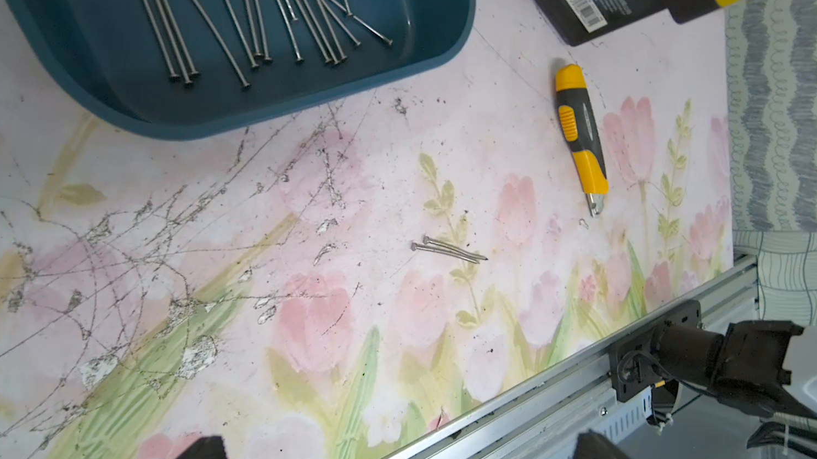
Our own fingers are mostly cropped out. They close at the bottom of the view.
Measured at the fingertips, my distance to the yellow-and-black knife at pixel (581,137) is 37.9 centimetres.
